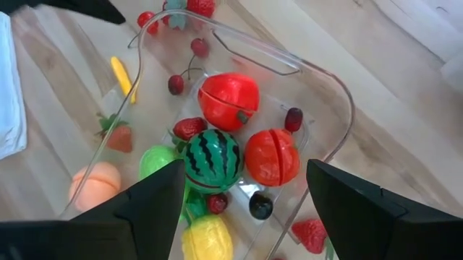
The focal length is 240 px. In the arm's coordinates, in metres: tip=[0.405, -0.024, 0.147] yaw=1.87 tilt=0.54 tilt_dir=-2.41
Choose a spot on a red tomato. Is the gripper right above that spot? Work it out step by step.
Red tomato: at (273, 157)
Spot straight below the gripper: (270, 164)
Gap right in the image ≈ 0.002 m
Gap up in the image ≈ 0.007 m
Image right, in the arm's axes = (cos(yaw), sin(yaw)) = (cos(1.87), sin(1.87)) = (-0.295, 0.956)
Image up, in the arm's axes = (-sin(yaw), cos(yaw)) = (-0.956, -0.295)
Move = gap right × image right + gap up × image up = 0.002 × (-0.295, 0.956) + 0.007 × (-0.956, -0.295) = (-0.007, 0.000) m
Target = tip + move = (0.405, -0.024) + (-0.007, 0.000) = (0.398, -0.024) m
Length of the move = √((-0.007)² + 0.000²) = 0.007 m
Lined up (within 0.02 m)? 0.007 < 0.02, so yes
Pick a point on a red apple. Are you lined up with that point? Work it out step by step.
Red apple: at (228, 101)
Spot straight below the gripper: (270, 164)
Gap right in the image ≈ -0.038 m
Gap up in the image ≈ 0.058 m
Image right, in the arm's axes = (cos(yaw), sin(yaw)) = (cos(1.87), sin(1.87)) = (-0.295, 0.956)
Image up, in the arm's axes = (-sin(yaw), cos(yaw)) = (-0.956, -0.295)
Move = gap right × image right + gap up × image up = -0.038 × (-0.295, 0.956) + 0.058 × (-0.956, -0.295) = (-0.044, -0.053) m
Target = tip + move = (0.405, -0.024) + (-0.044, -0.053) = (0.361, -0.077) m
Length of the move = √((-0.044)² + (-0.053)²) = 0.069 m
Lined up (within 0.02 m)? 0.069 ≥ 0.02, so no
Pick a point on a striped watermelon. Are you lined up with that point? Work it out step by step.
Striped watermelon: at (212, 160)
Spot straight below the gripper: (270, 164)
Gap right in the image ≈ -0.050 m
Gap up in the image ≈ 0.004 m
Image right, in the arm's axes = (cos(yaw), sin(yaw)) = (cos(1.87), sin(1.87)) = (-0.295, 0.956)
Image up, in the arm's axes = (-sin(yaw), cos(yaw)) = (-0.956, -0.295)
Move = gap right × image right + gap up × image up = -0.050 × (-0.295, 0.956) + 0.004 × (-0.956, -0.295) = (0.011, -0.049) m
Target = tip + move = (0.405, -0.024) + (0.011, -0.049) = (0.416, -0.073) m
Length of the move = √(0.011² + (-0.049)²) = 0.050 m
Lined up (within 0.02 m)? 0.050 ≥ 0.02, so no
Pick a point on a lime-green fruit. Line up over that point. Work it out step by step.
Lime-green fruit: at (157, 162)
Spot straight below the gripper: (270, 164)
Gap right in the image ≈ -0.110 m
Gap up in the image ≈ 0.002 m
Image right, in the arm's axes = (cos(yaw), sin(yaw)) = (cos(1.87), sin(1.87)) = (-0.295, 0.956)
Image up, in the arm's axes = (-sin(yaw), cos(yaw)) = (-0.956, -0.295)
Move = gap right × image right + gap up × image up = -0.110 × (-0.295, 0.956) + 0.002 × (-0.956, -0.295) = (0.031, -0.106) m
Target = tip + move = (0.405, -0.024) + (0.031, -0.106) = (0.436, -0.130) m
Length of the move = √(0.031² + (-0.106)²) = 0.110 m
Already lined up (within 0.02 m)? 0.110 ≥ 0.02, so no
